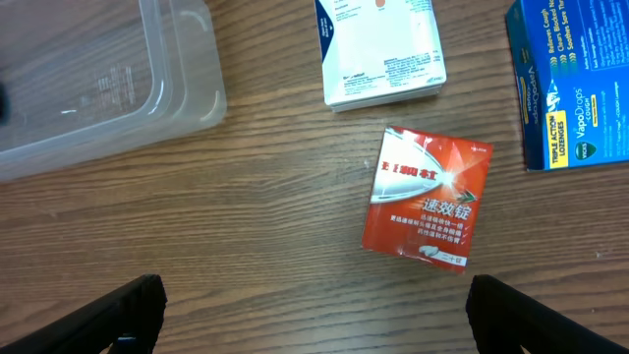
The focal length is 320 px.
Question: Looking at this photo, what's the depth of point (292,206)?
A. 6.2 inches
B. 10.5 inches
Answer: B.

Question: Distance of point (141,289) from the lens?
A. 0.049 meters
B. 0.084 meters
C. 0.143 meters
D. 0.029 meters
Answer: B.

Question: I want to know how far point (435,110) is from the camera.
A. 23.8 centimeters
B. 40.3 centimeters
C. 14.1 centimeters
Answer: A.

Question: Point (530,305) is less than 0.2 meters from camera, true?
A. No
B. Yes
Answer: B.

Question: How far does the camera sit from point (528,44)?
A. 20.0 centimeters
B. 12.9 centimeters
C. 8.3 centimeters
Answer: A.

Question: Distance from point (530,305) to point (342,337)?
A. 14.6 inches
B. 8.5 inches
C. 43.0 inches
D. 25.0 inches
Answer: B.

